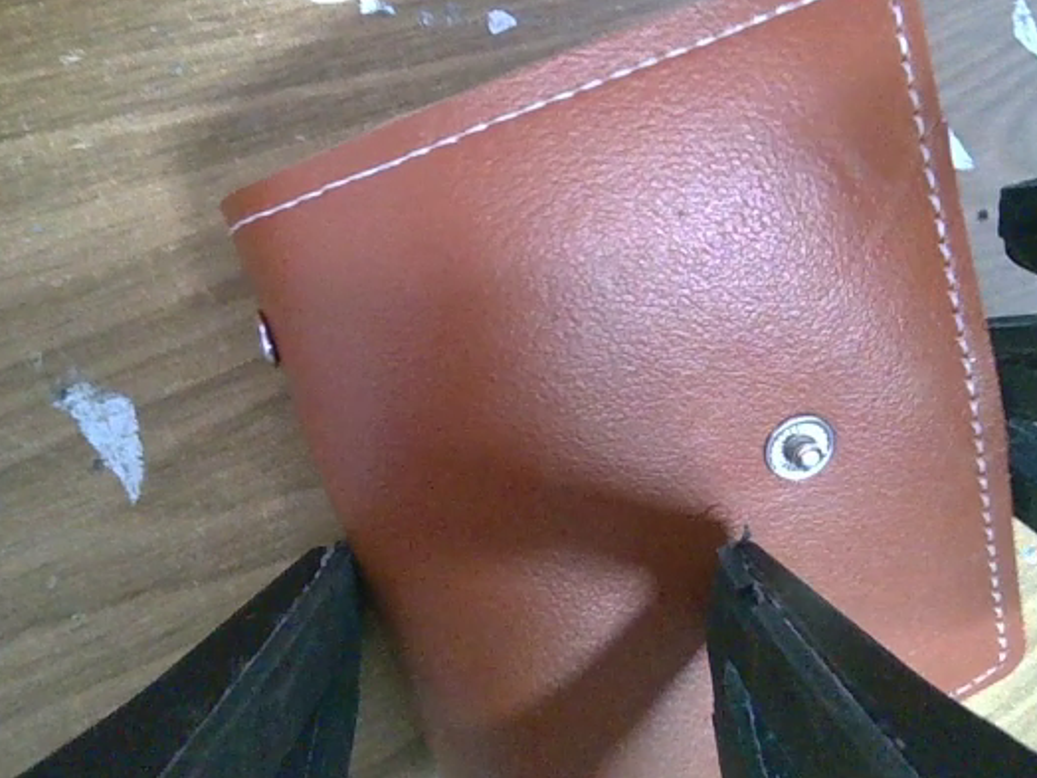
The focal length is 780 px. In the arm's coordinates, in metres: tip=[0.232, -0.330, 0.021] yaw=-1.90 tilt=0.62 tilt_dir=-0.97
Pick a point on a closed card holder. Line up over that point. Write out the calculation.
Closed card holder: pixel (648, 347)
Where the gripper would land: (531, 593)
Offset right in the picture ≈ 0.007 m
Offset up in the picture ≈ 0.030 m
Picture right, in the arm's axes = (cos(yaw), sin(yaw)) = (cos(-1.90), sin(-1.90)) = (-0.323, -0.946)
Picture up, in the arm's axes = (-sin(yaw), cos(yaw)) = (0.946, -0.323)
Move = offset right × picture right + offset up × picture up = 0.007 × (-0.323, -0.946) + 0.030 × (0.946, -0.323) = (0.026, -0.016) m
Target = tip + move = (0.232, -0.330) + (0.026, -0.016) = (0.258, -0.346) m
Length of the move = √(0.026² + (-0.016)²) = 0.031 m
Lined up before the move (within 0.02 m)? 0.031 ≥ 0.02, so no
